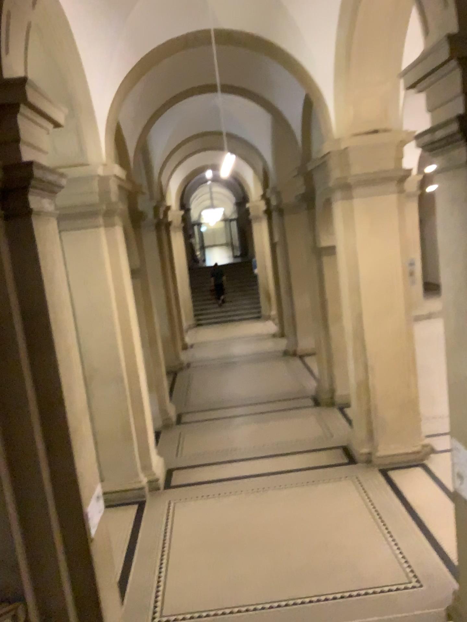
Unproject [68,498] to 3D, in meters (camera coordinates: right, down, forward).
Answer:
(-1.18, 1.34, 3.71)

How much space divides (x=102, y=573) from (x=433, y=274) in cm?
344

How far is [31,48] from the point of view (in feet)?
11.8

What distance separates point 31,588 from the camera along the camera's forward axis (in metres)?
3.55

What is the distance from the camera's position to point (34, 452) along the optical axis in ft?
11.3

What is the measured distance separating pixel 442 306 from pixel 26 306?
2.97 metres

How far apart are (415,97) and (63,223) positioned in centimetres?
280

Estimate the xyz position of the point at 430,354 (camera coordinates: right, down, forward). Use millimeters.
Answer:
(1665, 387, 4441)

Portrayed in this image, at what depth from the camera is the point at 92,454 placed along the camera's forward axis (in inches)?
158

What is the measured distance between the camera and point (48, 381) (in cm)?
356

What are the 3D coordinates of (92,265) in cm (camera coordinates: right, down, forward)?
(-120, -38, 443)

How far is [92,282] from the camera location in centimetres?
442

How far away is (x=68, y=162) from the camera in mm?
4156

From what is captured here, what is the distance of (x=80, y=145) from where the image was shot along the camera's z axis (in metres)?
4.39

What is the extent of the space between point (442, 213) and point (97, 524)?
346cm

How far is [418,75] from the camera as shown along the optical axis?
3820 mm
